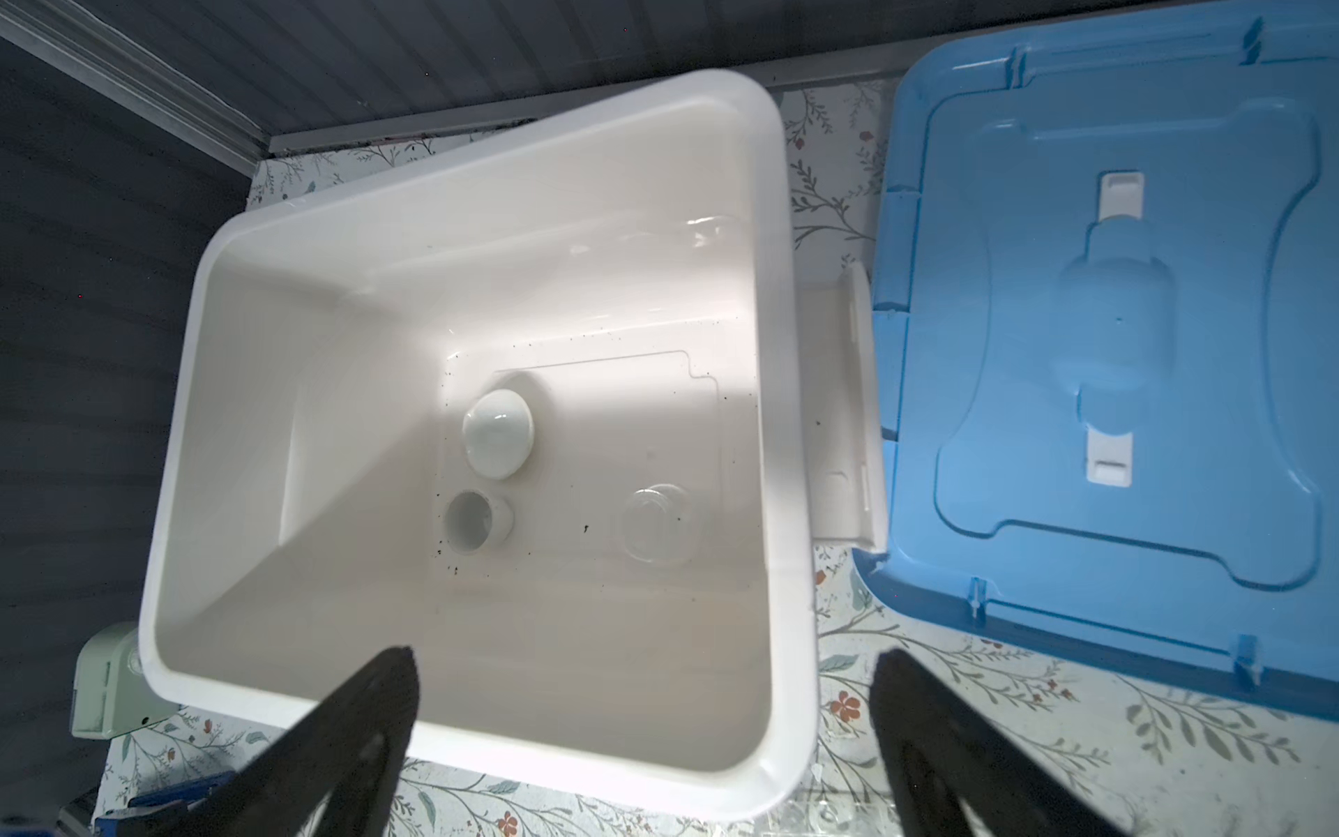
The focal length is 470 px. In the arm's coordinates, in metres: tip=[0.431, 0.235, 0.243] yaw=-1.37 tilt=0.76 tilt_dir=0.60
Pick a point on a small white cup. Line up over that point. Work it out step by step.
Small white cup: pixel (475, 520)
Spot straight below the gripper: (760, 570)
Gap right in the picture ~ -0.198 m
Gap up in the picture ~ 0.029 m
Picture right, in the arm's axes = (cos(yaw), sin(yaw)) = (cos(-1.37), sin(-1.37)) = (0.199, -0.980)
Picture up, in the arm's axes = (-sin(yaw), cos(yaw)) = (0.980, 0.199)
Move = gap right * picture right + gap up * picture up = -0.198 * (0.199, -0.980) + 0.029 * (0.980, 0.199) = (-0.011, 0.200) m
New position = tip + move = (0.431, 0.235) + (-0.011, 0.200) = (0.420, 0.435) m
Length of the move = sqrt((-0.011)**2 + 0.200**2) = 0.200 m
Lined up before moving (within 0.02 m)? 0.200 >= 0.02, so no
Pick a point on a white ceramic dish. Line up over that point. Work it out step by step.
White ceramic dish: pixel (499, 433)
Spot straight below the gripper: (760, 570)
Gap right in the picture ~ -0.189 m
Gap up in the picture ~ 0.090 m
Picture right, in the arm's axes = (cos(yaw), sin(yaw)) = (cos(-1.37), sin(-1.37)) = (0.199, -0.980)
Picture up, in the arm's axes = (-sin(yaw), cos(yaw)) = (0.980, 0.199)
Move = gap right * picture right + gap up * picture up = -0.189 * (0.199, -0.980) + 0.090 * (0.980, 0.199) = (0.051, 0.203) m
New position = tip + move = (0.431, 0.235) + (0.051, 0.203) = (0.482, 0.438) m
Length of the move = sqrt(0.051**2 + 0.203**2) = 0.209 m
Lined up before moving (within 0.02 m)? 0.209 >= 0.02, so no
